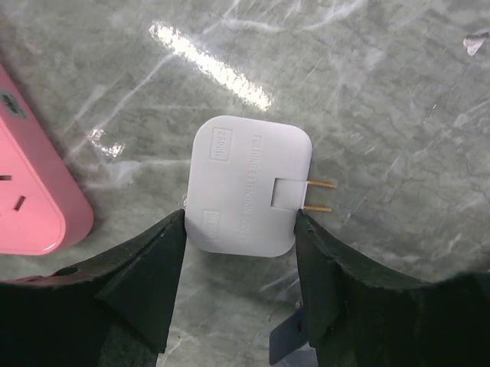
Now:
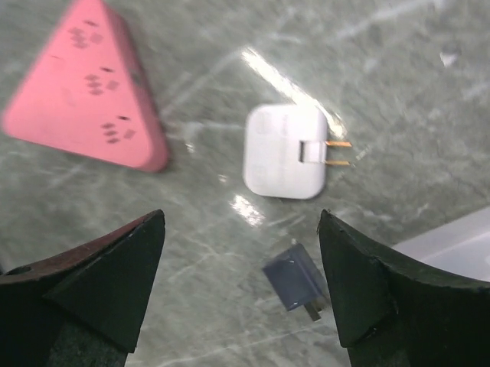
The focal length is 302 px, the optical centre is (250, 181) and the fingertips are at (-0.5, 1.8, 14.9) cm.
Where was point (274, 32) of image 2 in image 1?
[230, 16]
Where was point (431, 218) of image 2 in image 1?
[465, 251]
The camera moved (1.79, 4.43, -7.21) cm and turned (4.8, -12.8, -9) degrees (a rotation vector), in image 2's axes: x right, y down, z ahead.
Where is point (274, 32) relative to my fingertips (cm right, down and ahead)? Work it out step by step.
Match in image 1: (230, 16)
Lens distortion: small
With the camera's turn undone = (230, 16) rotated by (-4.8, 12.8, 9) degrees = (321, 49)
Disparity in x = 321 - 274 = 47 px
Pixels from centre = 321 - 250 = 71 px
Depth = (focal length * move right - pixels from centre * move ahead) / disparity = (302 * 1.79 - 71 * (-7.21)) / 47 = (540.58 - (-511.91)) / 47 = 1052.49 / 47 = 22.4 cm
Right of the camera = (x - centre x) * depth / focal length = (274 - 250) * 22.4 / 302 = 1.8 cm
Down from the camera = (y - centre y) * depth / focal length = (32 - 181) * 22.4 / 302 = -11.1 cm
Offset = (right, down, depth) - fingertips = (1.8, -11.1, 22.4) - (-0.5, 1.8, 14.9) = (2.3, -12.9, 7.5) cm
Would closing now pinch that exact spot? no
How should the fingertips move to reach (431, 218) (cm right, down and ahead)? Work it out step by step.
Match in image 1: (465, 251)
Lens distortion: small
With the camera's turn undone = (465, 251) rotated by (-4.8, 12.8, 9) degrees = (577, 345)
Disparity in x = 577 - 431 = 146 px
Pixels from centre = 577 - 250 = 327 px
Depth = (focal length * move right - pixels from centre * move ahead) / disparity = (302 * 1.79 - 327 * (-7.21)) / 146 = (540.58 - (-2357.67)) / 146 = 2898.25 / 146 = 19.9 cm
Right of the camera = (x - centre x) * depth / focal length = (431 - 250) * 19.9 / 302 = 11.9 cm
Down from the camera = (y - centre y) * depth / focal length = (218 - 181) * 19.9 / 302 = 2.4 cm
Offset = (right, down, depth) - fingertips = (11.9, 2.4, 19.9) - (-0.5, 1.8, 14.9) = (12.4, 0.6, 5.0) cm
Would closing now pinch that exact spot? no
